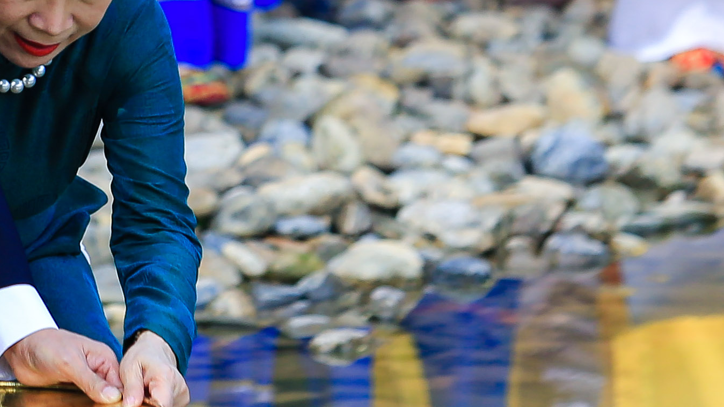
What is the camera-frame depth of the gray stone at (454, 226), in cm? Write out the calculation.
Edges: (398, 215), (494, 231)
True span across the line of sight: about 28.2 cm
Span in pixels = sqrt((494 - 398)^2 + (231 - 215)^2) = 97 px
Focal length: about 4410 px
Depth = focal length * true span / span in pixels = 4410 * 28.2 / 97 = 1282.1 cm
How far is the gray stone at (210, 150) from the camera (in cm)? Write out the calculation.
Edges: (184, 148), (244, 148)
True span across the line of sight: about 18.5 cm
Span in pixels = 244 - 184 = 60 px
Depth = focal length * true span / span in pixels = 4410 * 18.5 / 60 = 1359.8 cm
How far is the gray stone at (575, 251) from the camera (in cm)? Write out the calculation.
Edges: (541, 251), (609, 251)
True span across the line of sight: about 19.6 cm
Span in pixels = 609 - 541 = 68 px
Depth = focal length * true span / span in pixels = 4410 * 19.6 / 68 = 1271.1 cm
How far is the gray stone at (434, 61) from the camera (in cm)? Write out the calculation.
Edges: (392, 58), (469, 69)
True span across the line of sight: about 27.0 cm
Span in pixels = sqrt((469 - 392)^2 + (69 - 58)^2) = 78 px
Depth = focal length * true span / span in pixels = 4410 * 27.0 / 78 = 1526.5 cm
